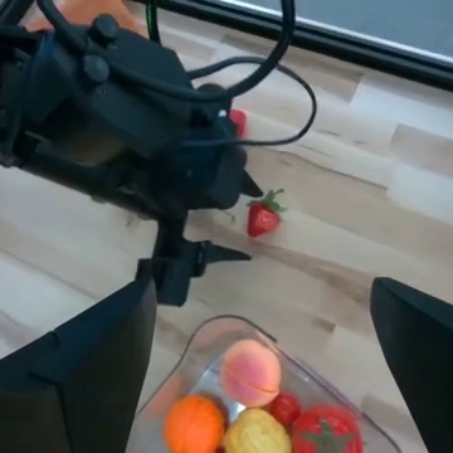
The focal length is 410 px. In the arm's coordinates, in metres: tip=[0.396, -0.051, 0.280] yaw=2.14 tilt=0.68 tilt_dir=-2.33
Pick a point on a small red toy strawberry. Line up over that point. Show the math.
Small red toy strawberry: at (267, 209)
Going straight down, the gripper lands at: (306, 336)
Gap right in the picture ~ -0.031 m
Gap up in the picture ~ 0.117 m
Picture right, in the arm's axes = (cos(yaw), sin(yaw)) = (cos(2.14), sin(2.14)) = (-0.539, 0.842)
Picture up, in the arm's axes = (-sin(yaw), cos(yaw)) = (-0.842, -0.539)
Move = gap right * picture right + gap up * picture up = -0.031 * (-0.539, 0.842) + 0.117 * (-0.842, -0.539) = (-0.082, -0.089) m
Goal = tip + move = (0.396, -0.051) + (-0.082, -0.089) = (0.314, -0.140) m
Distance to move = sqrt((-0.082)**2 + (-0.089)**2) = 0.121 m
Already lined up (within 0.02 m)? 0.121 >= 0.02, so no
